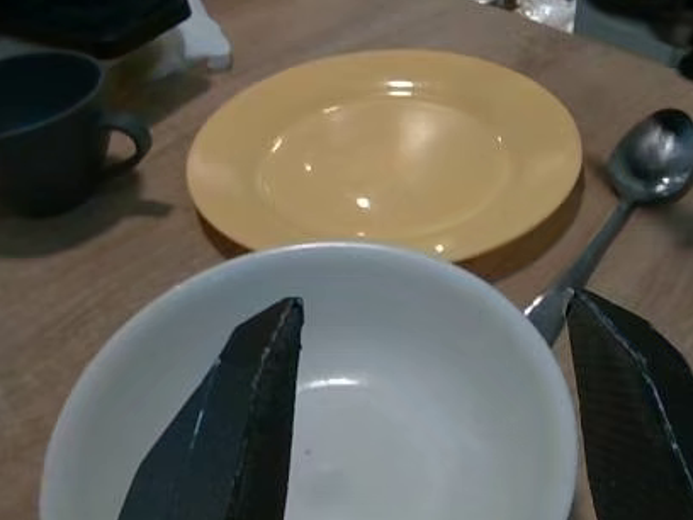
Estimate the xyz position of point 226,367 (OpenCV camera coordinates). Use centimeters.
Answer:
(-1.5, 1.3, 8.7)

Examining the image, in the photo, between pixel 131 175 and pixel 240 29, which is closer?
pixel 131 175

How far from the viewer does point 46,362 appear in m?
0.307

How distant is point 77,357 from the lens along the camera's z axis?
30.8 centimetres

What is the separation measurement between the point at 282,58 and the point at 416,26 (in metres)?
0.106

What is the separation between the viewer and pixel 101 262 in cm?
35.2

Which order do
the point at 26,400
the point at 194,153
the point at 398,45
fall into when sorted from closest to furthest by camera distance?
the point at 26,400, the point at 194,153, the point at 398,45

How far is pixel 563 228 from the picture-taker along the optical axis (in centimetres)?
32.8

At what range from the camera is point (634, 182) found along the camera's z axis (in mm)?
342

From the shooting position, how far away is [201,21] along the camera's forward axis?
51.4 centimetres

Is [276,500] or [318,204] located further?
[318,204]

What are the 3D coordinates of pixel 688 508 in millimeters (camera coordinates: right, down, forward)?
(34, 25, 68)

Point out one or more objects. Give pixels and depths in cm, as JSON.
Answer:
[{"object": "white bowl", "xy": [321, 454], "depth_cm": 23.6}]

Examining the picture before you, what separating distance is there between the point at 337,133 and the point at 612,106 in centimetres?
16.5

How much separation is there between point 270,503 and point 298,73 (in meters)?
0.396

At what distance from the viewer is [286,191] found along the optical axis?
14.68 inches

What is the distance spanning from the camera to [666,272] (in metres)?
0.302
